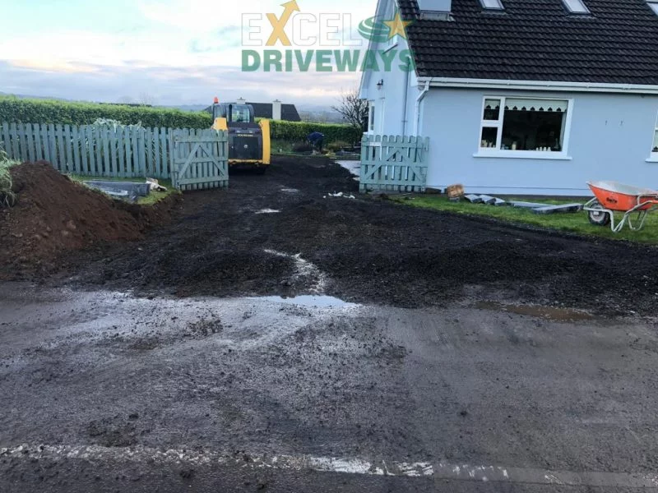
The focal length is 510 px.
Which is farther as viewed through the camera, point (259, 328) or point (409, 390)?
point (259, 328)

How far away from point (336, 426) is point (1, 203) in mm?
7040

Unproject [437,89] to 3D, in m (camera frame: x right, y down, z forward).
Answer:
(3.19, -4.59, 14.89)

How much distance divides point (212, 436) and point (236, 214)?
8414mm

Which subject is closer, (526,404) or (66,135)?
(526,404)

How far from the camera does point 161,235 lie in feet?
30.2

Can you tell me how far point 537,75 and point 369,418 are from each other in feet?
45.7

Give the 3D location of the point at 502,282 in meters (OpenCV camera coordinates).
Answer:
(2.38, 0.49, 6.96)

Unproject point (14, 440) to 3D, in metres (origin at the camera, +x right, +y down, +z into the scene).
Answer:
(-2.06, 1.27, 3.32)

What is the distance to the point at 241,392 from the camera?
3988 mm

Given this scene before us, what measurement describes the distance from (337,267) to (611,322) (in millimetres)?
3528

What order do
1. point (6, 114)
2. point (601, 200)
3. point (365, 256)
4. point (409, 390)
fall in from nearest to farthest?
1. point (409, 390)
2. point (365, 256)
3. point (601, 200)
4. point (6, 114)

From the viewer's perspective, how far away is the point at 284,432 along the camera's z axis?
3498mm

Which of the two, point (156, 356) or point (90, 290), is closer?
point (156, 356)

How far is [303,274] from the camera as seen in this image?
7.03 meters

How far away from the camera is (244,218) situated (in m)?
11.1

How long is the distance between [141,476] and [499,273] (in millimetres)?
5647

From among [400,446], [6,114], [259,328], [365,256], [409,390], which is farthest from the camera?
[6,114]

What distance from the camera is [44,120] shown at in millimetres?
19688

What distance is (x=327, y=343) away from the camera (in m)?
4.94

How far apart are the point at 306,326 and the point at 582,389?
2615mm

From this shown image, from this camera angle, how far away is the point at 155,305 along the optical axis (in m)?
5.85

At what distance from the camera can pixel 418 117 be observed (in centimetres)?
1538
